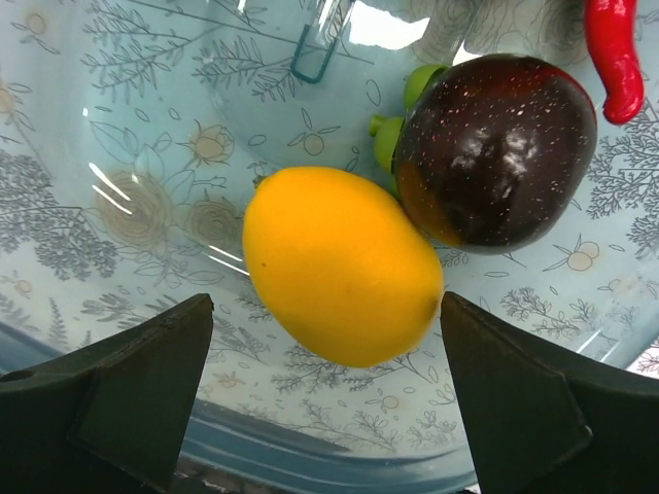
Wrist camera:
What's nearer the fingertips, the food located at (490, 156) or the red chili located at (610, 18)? food
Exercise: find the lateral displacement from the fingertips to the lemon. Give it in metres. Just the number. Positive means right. +0.006
